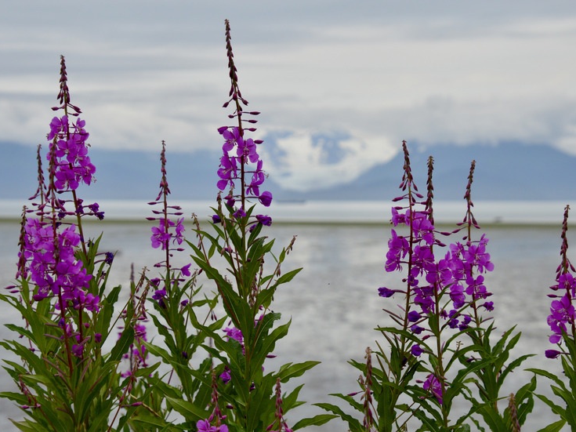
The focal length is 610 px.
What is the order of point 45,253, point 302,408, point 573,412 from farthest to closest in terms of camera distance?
point 302,408, point 573,412, point 45,253

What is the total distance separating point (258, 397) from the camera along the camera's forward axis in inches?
116

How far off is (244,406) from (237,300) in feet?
1.82

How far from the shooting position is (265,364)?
7.36 m

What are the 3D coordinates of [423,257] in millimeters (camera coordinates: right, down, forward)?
(666, 204, 2986)

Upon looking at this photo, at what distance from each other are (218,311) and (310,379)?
171 inches

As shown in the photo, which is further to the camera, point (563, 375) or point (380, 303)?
point (380, 303)

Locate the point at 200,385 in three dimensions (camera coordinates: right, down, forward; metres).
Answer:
(-0.53, 1.02, 3.66)

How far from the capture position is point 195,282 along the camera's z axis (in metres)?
3.92

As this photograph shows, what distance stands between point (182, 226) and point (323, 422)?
152 cm

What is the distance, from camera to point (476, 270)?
3.47 meters

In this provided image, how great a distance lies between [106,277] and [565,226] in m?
2.44

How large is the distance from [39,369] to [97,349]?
0.30 m

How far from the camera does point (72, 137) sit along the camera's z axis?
3.24 m

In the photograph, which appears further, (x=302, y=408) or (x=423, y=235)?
(x=302, y=408)

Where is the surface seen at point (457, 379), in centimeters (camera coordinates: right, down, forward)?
(84, 81, 300)

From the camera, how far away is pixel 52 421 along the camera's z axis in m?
2.99

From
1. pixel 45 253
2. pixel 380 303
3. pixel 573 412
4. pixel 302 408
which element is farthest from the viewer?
pixel 380 303

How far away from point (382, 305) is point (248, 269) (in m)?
8.63

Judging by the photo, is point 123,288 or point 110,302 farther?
point 123,288

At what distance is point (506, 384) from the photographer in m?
6.91

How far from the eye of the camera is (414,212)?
300cm

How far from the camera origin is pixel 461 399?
6631 mm
